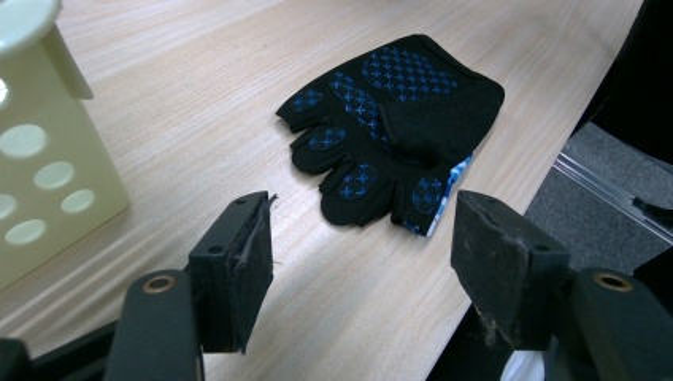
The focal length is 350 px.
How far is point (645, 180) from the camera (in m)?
1.16
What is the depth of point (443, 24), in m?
0.24
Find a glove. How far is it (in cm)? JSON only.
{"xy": [396, 113], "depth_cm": 16.5}
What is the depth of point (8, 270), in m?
0.10
